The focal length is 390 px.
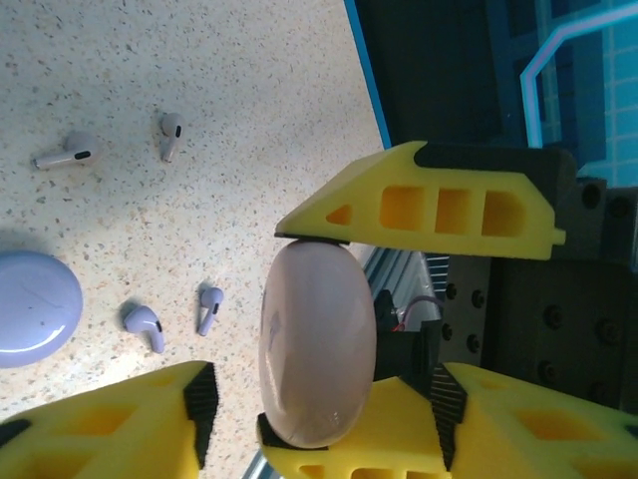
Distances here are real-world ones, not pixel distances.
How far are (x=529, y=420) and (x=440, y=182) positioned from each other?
0.052m

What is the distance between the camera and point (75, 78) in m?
0.205

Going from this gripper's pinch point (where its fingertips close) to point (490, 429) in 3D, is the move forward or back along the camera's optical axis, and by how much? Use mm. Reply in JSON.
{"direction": "back", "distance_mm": 28}

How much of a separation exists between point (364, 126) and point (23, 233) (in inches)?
17.69

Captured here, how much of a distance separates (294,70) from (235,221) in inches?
7.53

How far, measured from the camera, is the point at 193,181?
27.1 centimetres

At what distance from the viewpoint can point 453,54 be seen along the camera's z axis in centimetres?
56.7

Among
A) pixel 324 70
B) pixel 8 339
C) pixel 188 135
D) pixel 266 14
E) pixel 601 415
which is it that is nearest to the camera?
pixel 601 415

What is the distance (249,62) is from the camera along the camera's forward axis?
33.7cm

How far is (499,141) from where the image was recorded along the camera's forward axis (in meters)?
0.597

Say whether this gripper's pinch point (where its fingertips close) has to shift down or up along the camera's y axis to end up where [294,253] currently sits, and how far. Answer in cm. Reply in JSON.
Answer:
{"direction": "up", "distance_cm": 3.1}

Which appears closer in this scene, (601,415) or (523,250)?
(601,415)

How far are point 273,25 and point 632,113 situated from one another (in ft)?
1.600

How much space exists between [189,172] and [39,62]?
101 millimetres

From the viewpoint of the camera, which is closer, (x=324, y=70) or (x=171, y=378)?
(x=171, y=378)

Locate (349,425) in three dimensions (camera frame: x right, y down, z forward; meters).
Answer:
(0.007, 0.042, 0.086)

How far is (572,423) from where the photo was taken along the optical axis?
0.068 meters

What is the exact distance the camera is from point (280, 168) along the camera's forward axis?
362 millimetres

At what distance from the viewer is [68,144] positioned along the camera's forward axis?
0.197 m

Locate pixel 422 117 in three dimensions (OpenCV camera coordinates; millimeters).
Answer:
(168, -197, 628)

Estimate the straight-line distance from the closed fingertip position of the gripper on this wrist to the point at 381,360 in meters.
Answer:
0.368

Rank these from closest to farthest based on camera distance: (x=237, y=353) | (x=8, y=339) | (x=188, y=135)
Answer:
(x=8, y=339), (x=188, y=135), (x=237, y=353)

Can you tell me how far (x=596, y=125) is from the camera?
1.764ft

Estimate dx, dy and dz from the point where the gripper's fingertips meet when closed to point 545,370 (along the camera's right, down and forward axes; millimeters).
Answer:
(65, 4, 19)

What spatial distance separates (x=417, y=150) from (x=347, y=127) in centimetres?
42.6

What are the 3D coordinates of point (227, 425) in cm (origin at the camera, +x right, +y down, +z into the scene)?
(-6.5, 13.3, 27.5)
